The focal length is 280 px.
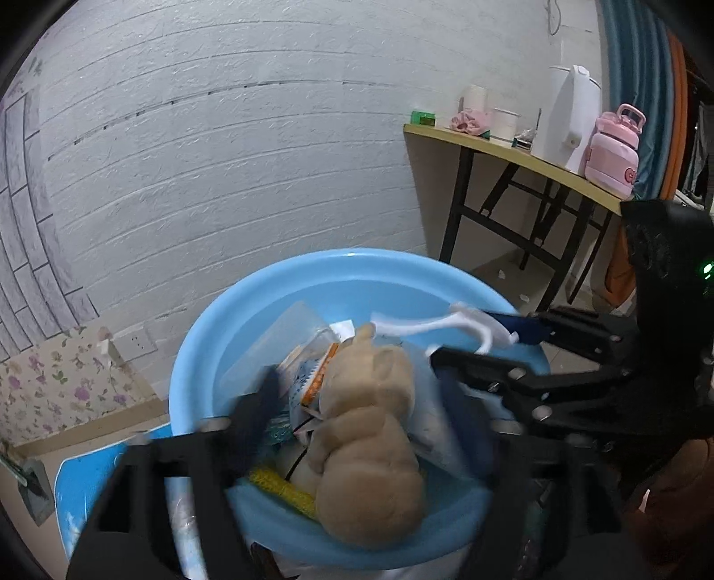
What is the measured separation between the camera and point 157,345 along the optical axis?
59.2 cm

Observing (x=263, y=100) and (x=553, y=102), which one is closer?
(x=553, y=102)

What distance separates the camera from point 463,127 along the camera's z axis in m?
0.594

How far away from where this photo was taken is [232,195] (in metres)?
0.522

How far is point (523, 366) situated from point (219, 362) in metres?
0.196

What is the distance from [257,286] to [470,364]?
0.182m

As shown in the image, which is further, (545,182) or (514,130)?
(545,182)

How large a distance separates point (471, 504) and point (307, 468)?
0.087 meters

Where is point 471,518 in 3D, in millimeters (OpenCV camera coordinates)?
(51, 99, 86)

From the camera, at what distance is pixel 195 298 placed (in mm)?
599

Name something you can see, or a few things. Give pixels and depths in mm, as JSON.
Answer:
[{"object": "basin", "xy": [205, 357], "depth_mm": 171}, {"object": "plush", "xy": [371, 446], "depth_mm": 96}]

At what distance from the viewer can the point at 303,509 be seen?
10.5 cm

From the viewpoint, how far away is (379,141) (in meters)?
0.636

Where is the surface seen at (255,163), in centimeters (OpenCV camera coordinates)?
(-22.0, -29.1, 50.9)

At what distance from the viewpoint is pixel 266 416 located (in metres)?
0.086

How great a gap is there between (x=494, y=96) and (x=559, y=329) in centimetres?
103.7

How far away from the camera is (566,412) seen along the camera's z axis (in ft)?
0.233

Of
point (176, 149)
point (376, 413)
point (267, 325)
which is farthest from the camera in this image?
point (176, 149)
